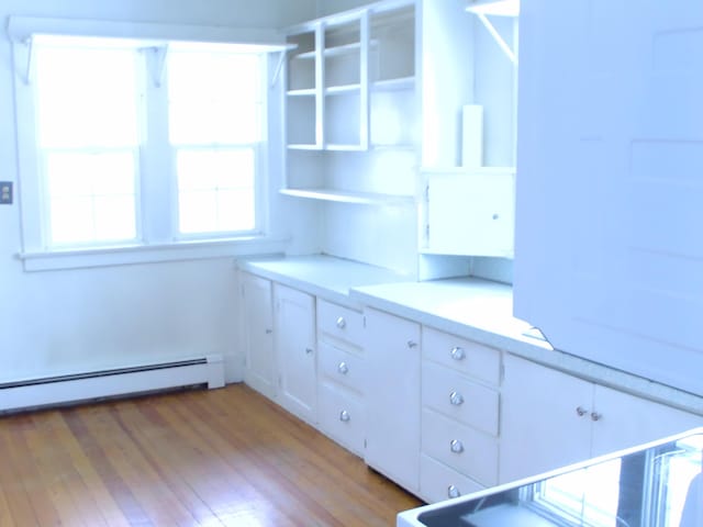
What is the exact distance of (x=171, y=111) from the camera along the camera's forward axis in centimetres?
500

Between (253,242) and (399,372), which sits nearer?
(399,372)

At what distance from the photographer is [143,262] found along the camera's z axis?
16.3 feet

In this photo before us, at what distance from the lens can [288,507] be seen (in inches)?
137

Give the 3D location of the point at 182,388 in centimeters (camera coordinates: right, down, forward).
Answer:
(-104, 77, 513)

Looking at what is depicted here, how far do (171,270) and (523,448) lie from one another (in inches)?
112

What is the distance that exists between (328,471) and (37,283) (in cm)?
205

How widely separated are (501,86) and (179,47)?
6.88 ft

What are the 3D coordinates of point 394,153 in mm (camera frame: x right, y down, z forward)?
(236, -600, 4539)

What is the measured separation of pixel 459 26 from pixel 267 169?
1835 millimetres

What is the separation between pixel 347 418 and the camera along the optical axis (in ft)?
13.4

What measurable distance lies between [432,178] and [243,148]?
5.94 feet

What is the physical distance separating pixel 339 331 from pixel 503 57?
1487 mm

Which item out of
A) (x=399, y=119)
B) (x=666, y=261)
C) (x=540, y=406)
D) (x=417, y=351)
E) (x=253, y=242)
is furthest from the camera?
(x=253, y=242)

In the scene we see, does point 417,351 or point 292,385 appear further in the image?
point 292,385

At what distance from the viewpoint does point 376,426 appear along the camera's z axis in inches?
148

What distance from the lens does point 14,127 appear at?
4.55 m

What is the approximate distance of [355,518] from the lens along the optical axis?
337cm

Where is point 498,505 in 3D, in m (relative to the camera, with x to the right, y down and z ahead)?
(0.21, 0.34, 1.18)

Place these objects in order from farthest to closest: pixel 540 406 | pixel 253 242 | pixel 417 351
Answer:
pixel 253 242 → pixel 417 351 → pixel 540 406

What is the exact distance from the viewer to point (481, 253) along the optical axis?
12.3ft

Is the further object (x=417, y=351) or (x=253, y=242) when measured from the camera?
(x=253, y=242)

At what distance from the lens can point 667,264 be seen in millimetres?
572
